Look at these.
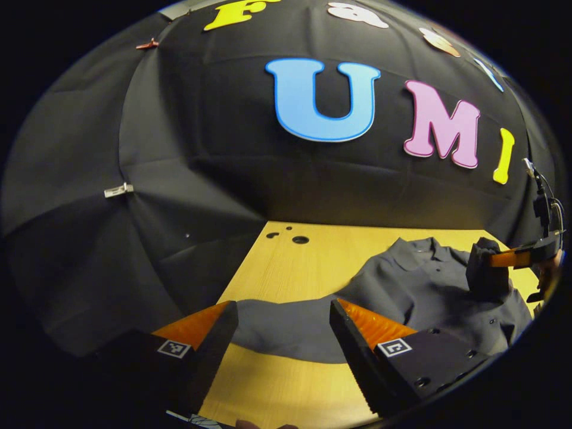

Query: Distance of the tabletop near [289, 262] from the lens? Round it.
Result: Around 0.47 m
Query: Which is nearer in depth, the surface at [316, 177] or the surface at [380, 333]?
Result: The surface at [380, 333]
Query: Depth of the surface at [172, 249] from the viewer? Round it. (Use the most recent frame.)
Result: Around 0.55 m
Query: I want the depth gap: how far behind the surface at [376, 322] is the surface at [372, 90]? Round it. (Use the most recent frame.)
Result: Around 0.31 m
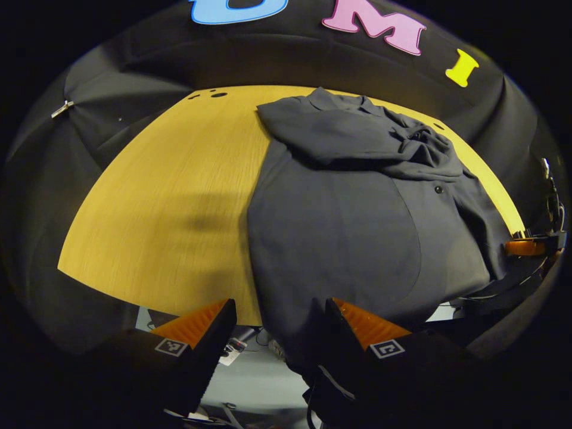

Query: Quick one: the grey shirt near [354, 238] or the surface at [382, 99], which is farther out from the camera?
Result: The surface at [382, 99]
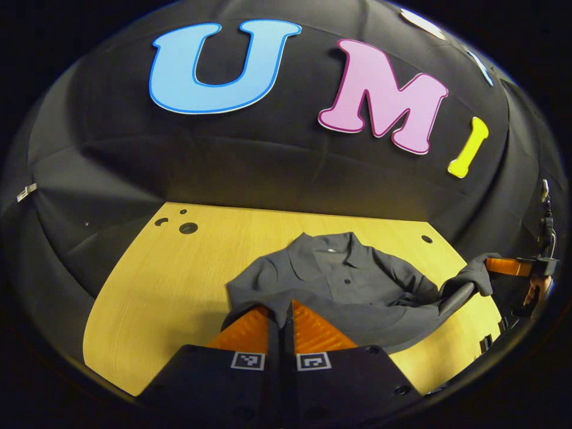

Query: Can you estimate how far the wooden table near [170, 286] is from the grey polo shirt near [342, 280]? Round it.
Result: Around 0.38 m
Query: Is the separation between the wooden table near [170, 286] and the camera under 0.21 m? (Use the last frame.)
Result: No
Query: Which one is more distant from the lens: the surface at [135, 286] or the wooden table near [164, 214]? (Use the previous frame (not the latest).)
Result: The wooden table near [164, 214]
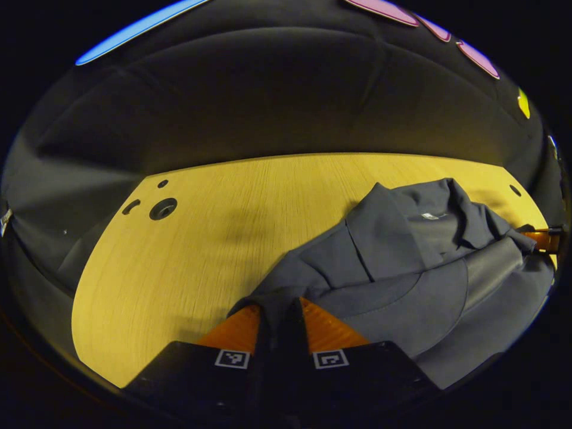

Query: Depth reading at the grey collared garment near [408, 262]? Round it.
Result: Around 0.16 m
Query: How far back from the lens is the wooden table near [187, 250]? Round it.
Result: Around 0.20 m
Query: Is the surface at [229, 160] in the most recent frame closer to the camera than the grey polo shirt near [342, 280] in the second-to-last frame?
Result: Yes
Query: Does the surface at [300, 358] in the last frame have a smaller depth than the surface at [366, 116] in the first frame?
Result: Yes
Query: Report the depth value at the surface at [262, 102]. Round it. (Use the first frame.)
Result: Around 0.46 m
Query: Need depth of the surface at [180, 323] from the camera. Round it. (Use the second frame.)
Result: Around 0.09 m
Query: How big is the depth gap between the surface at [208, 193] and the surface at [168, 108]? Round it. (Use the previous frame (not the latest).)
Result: Around 0.24 m
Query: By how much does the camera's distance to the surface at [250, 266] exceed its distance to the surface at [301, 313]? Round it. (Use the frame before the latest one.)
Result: Around 0.28 m
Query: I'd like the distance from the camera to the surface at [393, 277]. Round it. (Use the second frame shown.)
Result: Around 0.16 m
